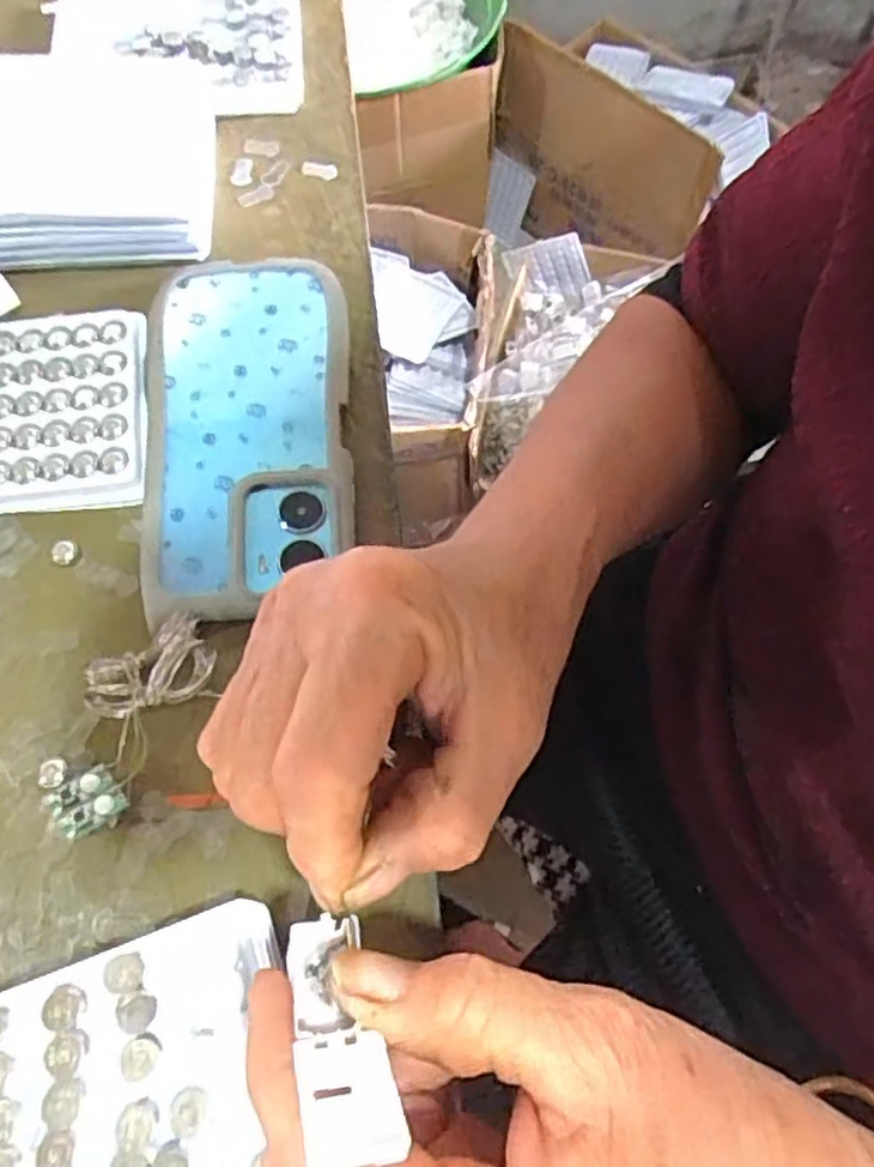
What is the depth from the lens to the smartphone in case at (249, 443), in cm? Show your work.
Opposite edges: (237, 264), (249, 620)
True size across the view ≈ 15.1 cm
Size in pixels = √((249 - 237)² + (620 - 264)²) = 356 px
Focal length ≈ 770 px
Distance = focal length · true size / size in pixels = 770 · 15.1 / 356 = 32.7 cm
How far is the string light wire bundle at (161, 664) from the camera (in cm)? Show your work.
Opposite edges: (85, 688), (217, 653)
True size across the view ≈ 5.0 cm
Size in pixels = √((217 - 85)² + (688 - 653)²) = 137 px
Distance = focal length · true size / size in pixels = 770 · 5.0 / 137 = 28.1 cm
